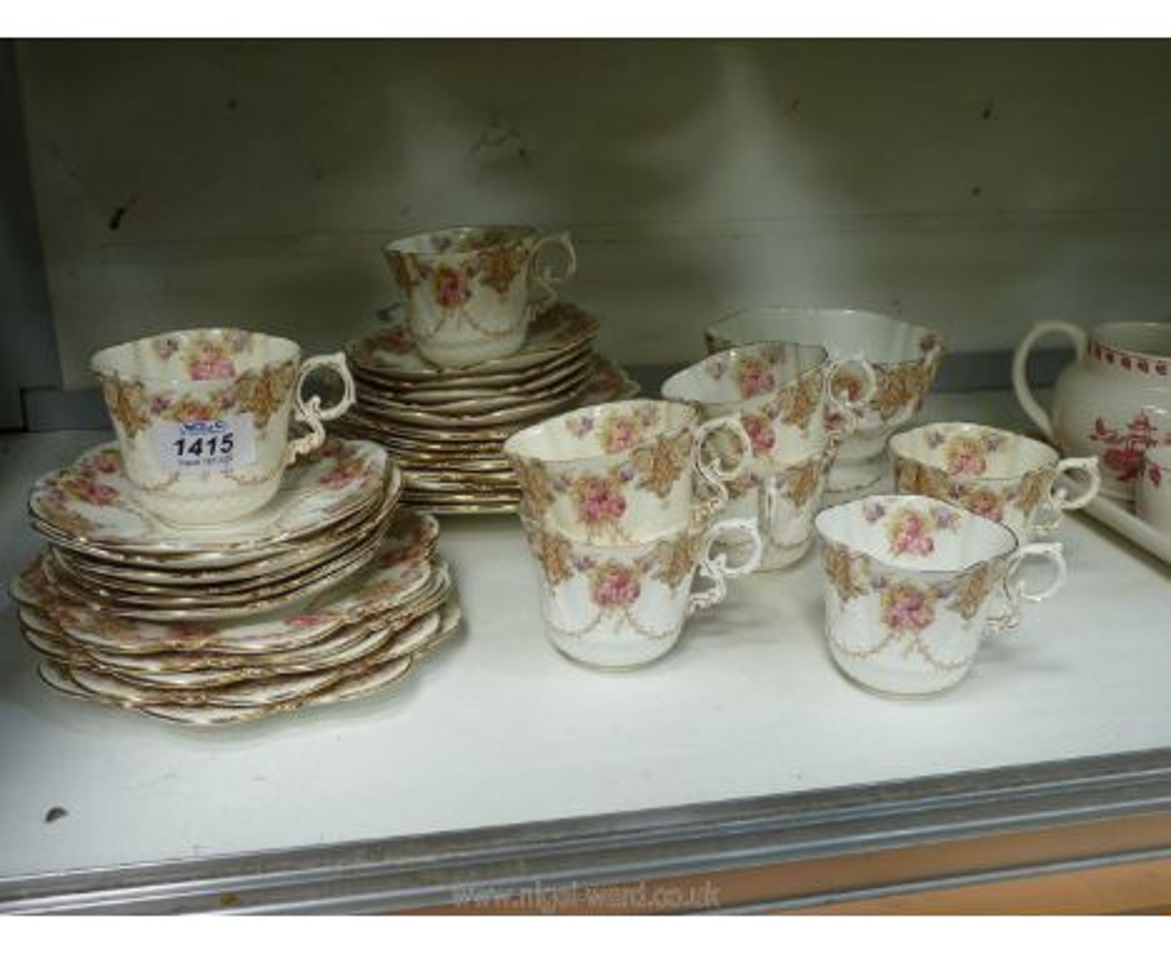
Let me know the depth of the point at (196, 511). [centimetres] 74.7 cm.
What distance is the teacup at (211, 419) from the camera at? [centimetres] 73.4 cm.
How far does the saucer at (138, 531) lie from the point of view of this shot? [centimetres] 73.3 cm.
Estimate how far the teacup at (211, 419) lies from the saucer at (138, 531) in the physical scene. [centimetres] 5.1 cm.
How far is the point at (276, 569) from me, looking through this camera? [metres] 0.719 m.
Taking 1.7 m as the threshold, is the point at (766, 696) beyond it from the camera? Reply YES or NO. NO.
